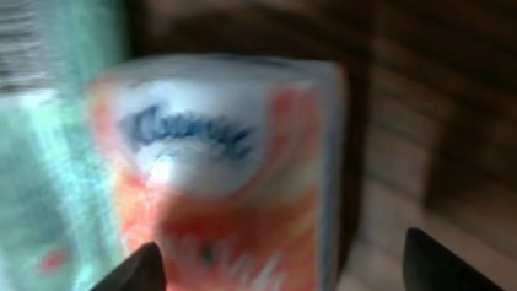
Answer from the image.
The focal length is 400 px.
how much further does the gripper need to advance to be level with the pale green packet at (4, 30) 0.5 inches
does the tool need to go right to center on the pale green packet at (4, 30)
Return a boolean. False
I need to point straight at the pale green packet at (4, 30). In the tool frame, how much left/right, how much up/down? 2.2 inches to the left, then 2.1 inches up
